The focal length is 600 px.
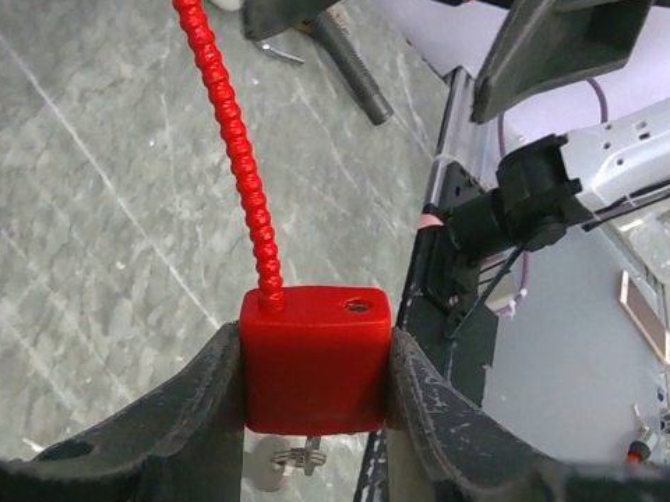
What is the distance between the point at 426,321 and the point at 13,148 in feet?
1.187

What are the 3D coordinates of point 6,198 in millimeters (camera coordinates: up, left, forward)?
(30, 187, 346)

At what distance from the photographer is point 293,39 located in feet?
1.921

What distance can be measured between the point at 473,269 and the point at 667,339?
0.532 m

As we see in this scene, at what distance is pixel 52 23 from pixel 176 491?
41.9cm

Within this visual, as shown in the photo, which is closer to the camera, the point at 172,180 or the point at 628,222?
the point at 172,180

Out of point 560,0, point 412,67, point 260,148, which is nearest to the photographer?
point 560,0

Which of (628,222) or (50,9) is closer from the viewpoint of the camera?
(50,9)

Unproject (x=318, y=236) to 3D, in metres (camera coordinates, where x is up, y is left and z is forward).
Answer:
(0.012, 0.013, 0.508)

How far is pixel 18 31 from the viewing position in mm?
392

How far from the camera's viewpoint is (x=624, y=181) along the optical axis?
0.502 meters

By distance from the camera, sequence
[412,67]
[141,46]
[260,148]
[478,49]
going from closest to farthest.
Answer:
[141,46]
[260,148]
[412,67]
[478,49]

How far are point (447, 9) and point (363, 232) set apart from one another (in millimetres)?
372

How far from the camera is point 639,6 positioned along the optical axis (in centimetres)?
18.3

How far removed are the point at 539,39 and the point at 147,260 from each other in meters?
0.298

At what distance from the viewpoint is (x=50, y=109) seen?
38.7 centimetres

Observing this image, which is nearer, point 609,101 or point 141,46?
point 141,46

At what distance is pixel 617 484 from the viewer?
3.3cm

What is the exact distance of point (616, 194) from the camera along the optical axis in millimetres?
512

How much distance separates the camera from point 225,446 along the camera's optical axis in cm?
10.5

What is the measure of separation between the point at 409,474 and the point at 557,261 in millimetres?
762

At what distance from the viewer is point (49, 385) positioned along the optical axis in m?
0.324

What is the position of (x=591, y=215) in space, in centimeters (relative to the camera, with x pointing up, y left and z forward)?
(3.2, -23.0, 53.4)
